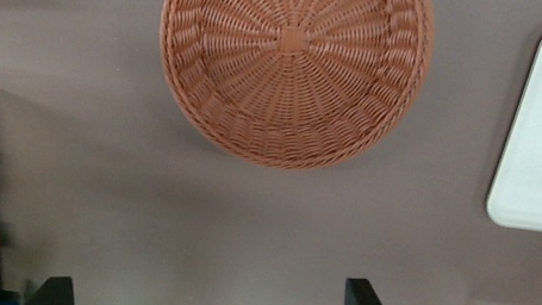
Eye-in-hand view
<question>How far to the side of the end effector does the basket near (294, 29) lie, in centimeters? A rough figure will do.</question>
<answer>right: 7 centimeters</answer>
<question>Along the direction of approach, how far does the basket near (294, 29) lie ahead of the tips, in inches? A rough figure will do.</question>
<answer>16 inches</answer>
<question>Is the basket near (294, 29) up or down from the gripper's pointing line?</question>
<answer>up</answer>
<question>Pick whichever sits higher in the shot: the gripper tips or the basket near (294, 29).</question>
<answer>the basket near (294, 29)</answer>
